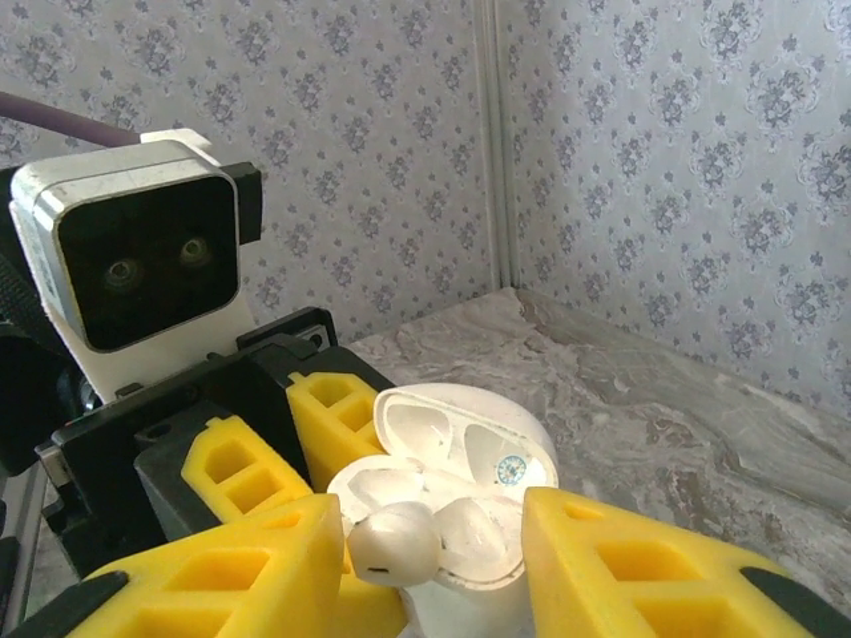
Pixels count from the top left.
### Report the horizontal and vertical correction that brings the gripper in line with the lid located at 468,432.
right by 8 millimetres and up by 3 millimetres

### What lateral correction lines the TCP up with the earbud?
left by 7 millimetres

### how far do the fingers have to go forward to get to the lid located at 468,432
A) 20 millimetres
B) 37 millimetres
A)

